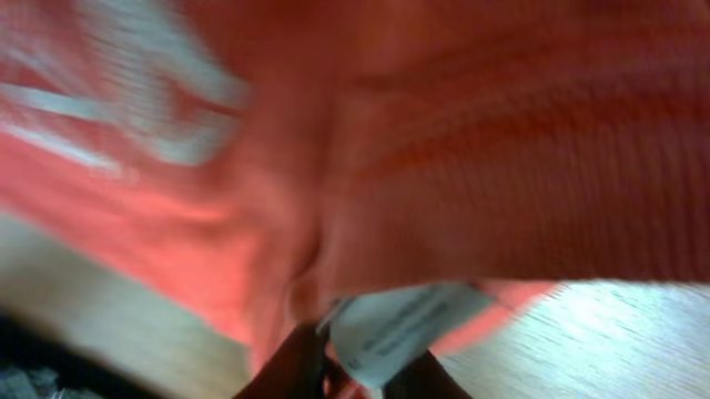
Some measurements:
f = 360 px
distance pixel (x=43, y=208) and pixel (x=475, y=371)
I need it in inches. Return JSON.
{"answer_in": 10.4}
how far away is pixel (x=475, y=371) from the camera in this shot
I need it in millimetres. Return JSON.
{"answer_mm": 165}
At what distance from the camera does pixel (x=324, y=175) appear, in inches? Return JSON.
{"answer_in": 5.8}
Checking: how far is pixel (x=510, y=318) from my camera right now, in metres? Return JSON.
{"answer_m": 0.143}
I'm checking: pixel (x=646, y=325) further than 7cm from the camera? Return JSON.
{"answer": true}
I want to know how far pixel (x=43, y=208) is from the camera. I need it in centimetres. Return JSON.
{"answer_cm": 22.2}
